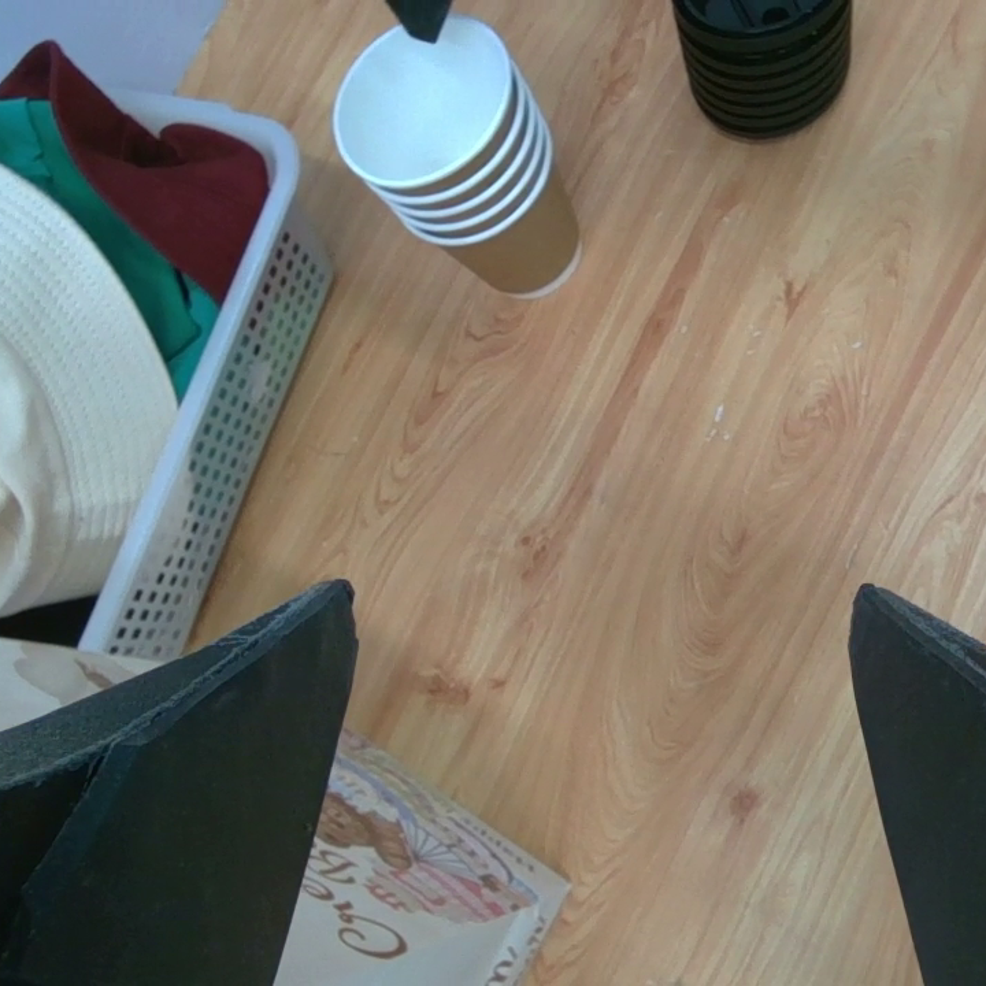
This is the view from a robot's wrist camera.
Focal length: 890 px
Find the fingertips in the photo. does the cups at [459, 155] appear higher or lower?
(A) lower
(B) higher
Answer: B
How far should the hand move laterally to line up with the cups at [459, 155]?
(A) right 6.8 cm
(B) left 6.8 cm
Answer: B
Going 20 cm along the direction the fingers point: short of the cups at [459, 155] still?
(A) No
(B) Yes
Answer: B
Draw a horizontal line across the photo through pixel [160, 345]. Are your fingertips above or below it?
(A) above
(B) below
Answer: B
